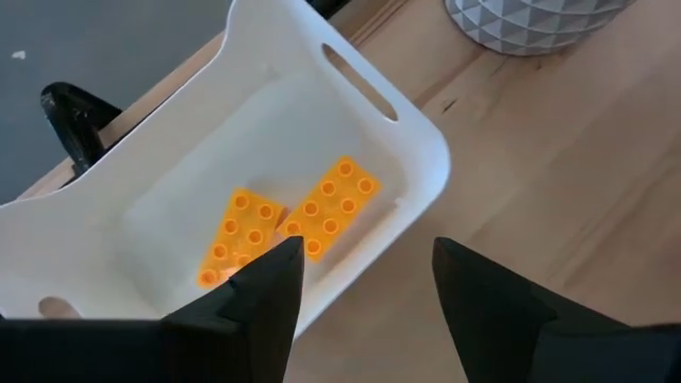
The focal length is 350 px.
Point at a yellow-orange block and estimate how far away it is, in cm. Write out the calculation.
Location: (346, 189)
Edges: (310, 190), (349, 225)
Size in pixels = √((349 - 310)² + (225 - 190)²) = 52 px
Actual size ≈ 3.2 cm
Distance from the camera = focal length × actual size / size in pixels = 350 × 3.2 / 52 = 21.5 cm
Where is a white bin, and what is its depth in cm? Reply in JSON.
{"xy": [104, 240], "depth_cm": 22.4}
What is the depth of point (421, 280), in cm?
22.7
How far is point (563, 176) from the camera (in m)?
0.237
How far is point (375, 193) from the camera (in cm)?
21.3
